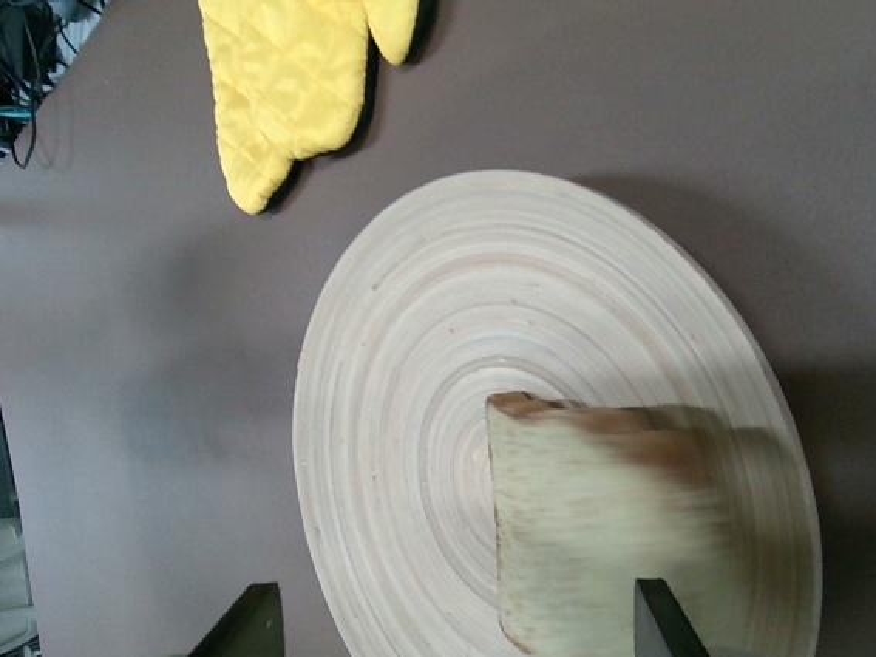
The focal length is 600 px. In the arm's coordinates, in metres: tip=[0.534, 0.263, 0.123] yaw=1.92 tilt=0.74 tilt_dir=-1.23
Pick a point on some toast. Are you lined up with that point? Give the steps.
Toast: pixel (601, 526)
Going straight down, the gripper lands at: (621, 509)
Gap right in the picture ≈ -0.008 m
Gap up in the picture ≈ -0.009 m
Picture right, in the arm's axes = (cos(yaw), sin(yaw)) = (cos(1.92), sin(1.92)) = (-0.342, 0.940)
Picture up, in the arm's axes = (-sin(yaw), cos(yaw)) = (-0.940, -0.342)
Move = gap right × picture right + gap up × picture up = -0.008 × (-0.342, 0.940) + (-0.009) × (-0.940, -0.342) = (0.011, -0.004) m
New position = tip + move = (0.534, 0.263) + (0.011, -0.004) = (0.545, 0.259) m
Distance to move = √(0.011² + (-0.004)²) = 0.012 m
Lined up (within 0.02 m)? 0.012 < 0.02, so yes
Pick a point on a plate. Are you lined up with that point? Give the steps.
Plate: pixel (402, 402)
Going straight down, the gripper lands at: (621, 509)
Gap right in the picture ≈ -0.154 m
Gap up in the picture ≈ 0.024 m
Picture right, in the arm's axes = (cos(yaw), sin(yaw)) = (cos(1.92), sin(1.92)) = (-0.342, 0.940)
Picture up, in the arm's axes = (-sin(yaw), cos(yaw)) = (-0.940, -0.342)
Move = gap right × picture right + gap up × picture up = -0.154 × (-0.342, 0.940) + 0.024 × (-0.940, -0.342) = (0.030, -0.153) m
New position = tip + move = (0.534, 0.263) + (0.030, -0.153) = (0.564, 0.110) m
Distance to move = √(0.030² + (-0.153)²) = 0.156 m
Lined up (within 0.02 m)? 0.156 ≥ 0.02, so no
